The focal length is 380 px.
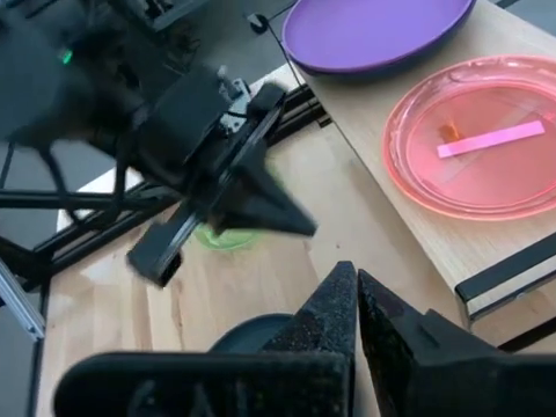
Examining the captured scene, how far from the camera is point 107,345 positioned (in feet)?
1.744

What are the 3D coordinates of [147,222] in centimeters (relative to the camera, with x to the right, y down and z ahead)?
(-21.1, 2.4, 63.5)

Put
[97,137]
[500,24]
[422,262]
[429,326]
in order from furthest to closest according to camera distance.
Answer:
1. [422,262]
2. [500,24]
3. [97,137]
4. [429,326]

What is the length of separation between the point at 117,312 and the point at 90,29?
413 millimetres

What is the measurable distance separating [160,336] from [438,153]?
408 mm

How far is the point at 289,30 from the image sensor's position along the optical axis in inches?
15.70

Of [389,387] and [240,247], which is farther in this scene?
[240,247]

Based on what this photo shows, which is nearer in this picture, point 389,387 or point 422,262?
point 389,387

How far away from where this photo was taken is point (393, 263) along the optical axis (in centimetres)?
40.9

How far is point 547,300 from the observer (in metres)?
0.322

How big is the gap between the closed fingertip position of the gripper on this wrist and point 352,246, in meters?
0.345

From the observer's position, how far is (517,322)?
325mm

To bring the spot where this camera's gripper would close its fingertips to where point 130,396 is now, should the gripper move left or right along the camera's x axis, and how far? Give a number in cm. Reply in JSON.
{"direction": "left", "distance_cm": 3.6}

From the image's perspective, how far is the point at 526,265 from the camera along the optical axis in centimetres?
18.7

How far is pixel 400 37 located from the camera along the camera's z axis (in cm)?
35.1

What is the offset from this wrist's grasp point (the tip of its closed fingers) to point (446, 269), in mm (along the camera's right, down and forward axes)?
(90, 21, 130)

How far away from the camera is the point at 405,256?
1.338ft

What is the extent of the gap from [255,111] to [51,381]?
1.610 feet

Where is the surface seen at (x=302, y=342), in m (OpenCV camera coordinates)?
(0.004, 0.022, 0.061)

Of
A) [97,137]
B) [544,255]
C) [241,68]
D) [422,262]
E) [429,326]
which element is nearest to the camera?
[429,326]

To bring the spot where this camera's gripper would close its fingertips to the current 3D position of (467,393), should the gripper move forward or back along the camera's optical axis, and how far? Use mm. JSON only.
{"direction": "back", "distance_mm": 68}

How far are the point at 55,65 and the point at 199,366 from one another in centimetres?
22.6

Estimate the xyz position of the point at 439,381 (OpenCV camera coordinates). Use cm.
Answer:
(2.1, 2.3, 4.7)

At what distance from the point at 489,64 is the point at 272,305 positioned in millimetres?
335

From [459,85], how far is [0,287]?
0.671 m

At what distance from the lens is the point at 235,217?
290mm
